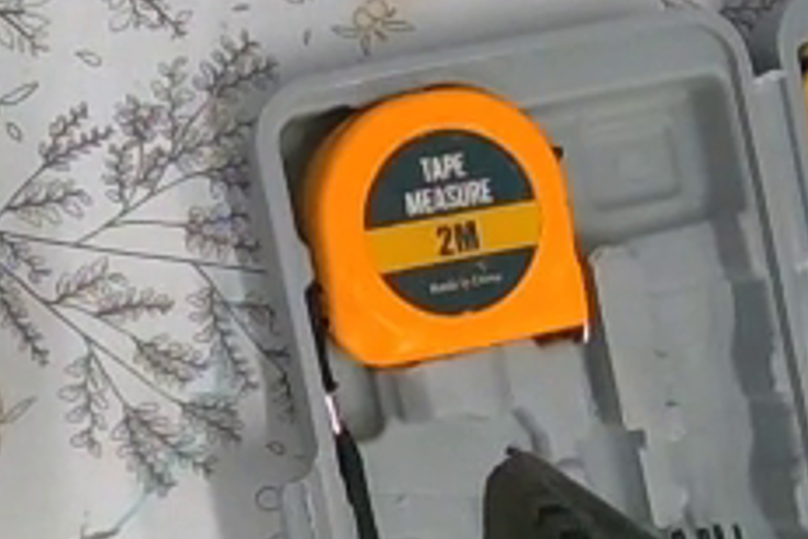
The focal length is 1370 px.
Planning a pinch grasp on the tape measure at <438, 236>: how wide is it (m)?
0.059 m
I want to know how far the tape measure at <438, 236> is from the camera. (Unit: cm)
29.4 cm
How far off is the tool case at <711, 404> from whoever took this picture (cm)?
32.9 cm
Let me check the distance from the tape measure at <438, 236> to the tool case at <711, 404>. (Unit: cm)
8.9 cm
